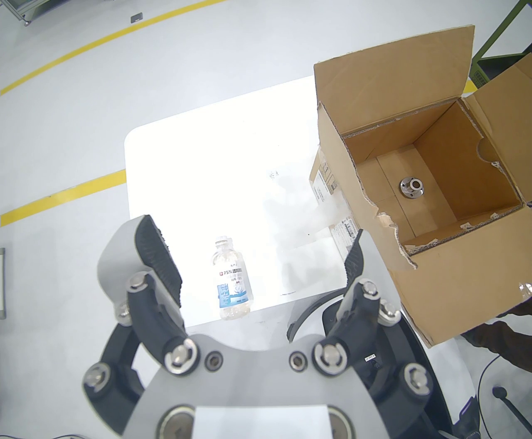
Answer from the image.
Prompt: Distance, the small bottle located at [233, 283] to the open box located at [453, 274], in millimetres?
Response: ~363 mm

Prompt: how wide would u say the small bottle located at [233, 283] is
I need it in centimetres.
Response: ~7.3 cm

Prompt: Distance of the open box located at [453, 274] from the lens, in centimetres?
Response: ~24.8 cm

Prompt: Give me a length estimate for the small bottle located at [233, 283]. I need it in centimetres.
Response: ~17.8 cm

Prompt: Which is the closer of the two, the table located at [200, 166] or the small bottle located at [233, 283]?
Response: the small bottle

